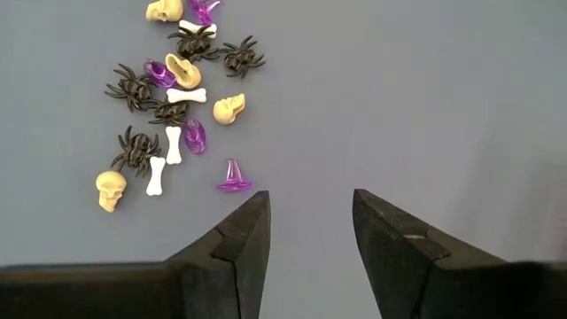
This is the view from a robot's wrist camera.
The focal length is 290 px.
<question>Relative to the gripper in the camera image, which side does the thin dark trinket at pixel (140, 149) leave unoccupied, left or right?</question>
<answer>Right</answer>
<question>Suppose the planner flips the frame vertically. Which side, right or left, holds the thin dark trinket?</question>
<answer>Left</answer>
